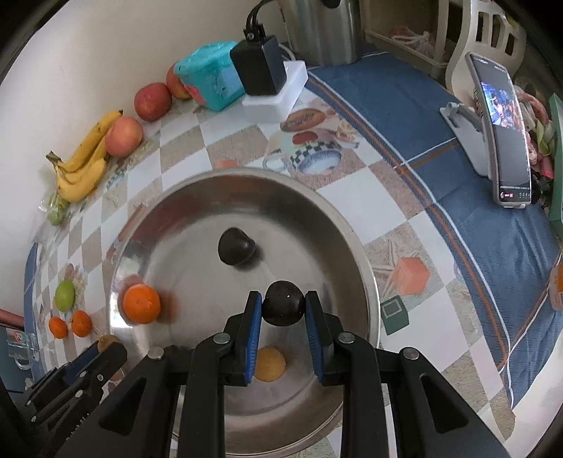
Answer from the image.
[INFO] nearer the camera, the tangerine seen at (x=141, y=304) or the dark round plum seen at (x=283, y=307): the dark round plum
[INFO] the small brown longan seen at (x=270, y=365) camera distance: 126 mm
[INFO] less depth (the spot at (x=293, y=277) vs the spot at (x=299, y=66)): the spot at (x=293, y=277)
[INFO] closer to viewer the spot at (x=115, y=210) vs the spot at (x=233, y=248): the spot at (x=233, y=248)
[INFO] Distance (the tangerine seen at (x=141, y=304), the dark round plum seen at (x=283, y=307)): 131 mm
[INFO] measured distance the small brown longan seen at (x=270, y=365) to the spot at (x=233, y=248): 87 mm
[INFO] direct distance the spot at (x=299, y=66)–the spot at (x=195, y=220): 239 mm
